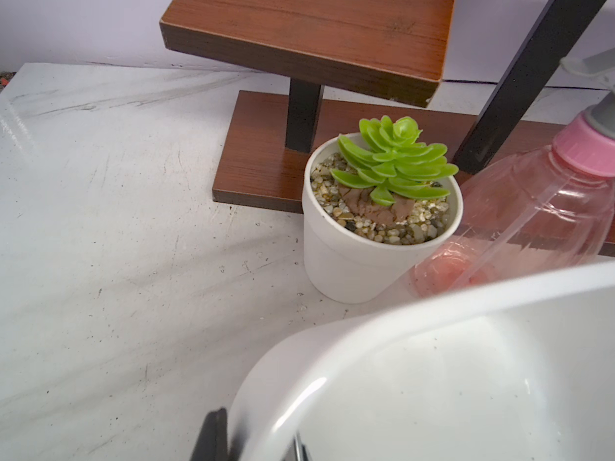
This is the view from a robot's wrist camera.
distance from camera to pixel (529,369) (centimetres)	17.1
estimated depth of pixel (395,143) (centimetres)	19.4
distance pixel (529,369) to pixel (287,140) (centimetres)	24.1
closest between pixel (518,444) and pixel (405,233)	pixel (518,444)
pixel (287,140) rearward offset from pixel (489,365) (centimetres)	14.8
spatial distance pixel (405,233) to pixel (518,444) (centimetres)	10.5
